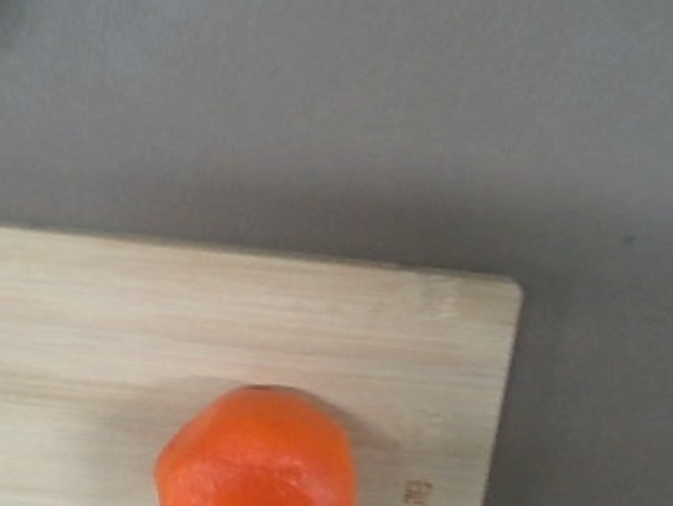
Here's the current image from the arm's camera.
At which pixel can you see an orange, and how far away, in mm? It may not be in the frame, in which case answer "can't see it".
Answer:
<252, 490>, 298 mm
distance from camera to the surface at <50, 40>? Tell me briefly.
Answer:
334 mm.
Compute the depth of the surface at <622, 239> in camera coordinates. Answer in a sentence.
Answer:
That's 364 mm.
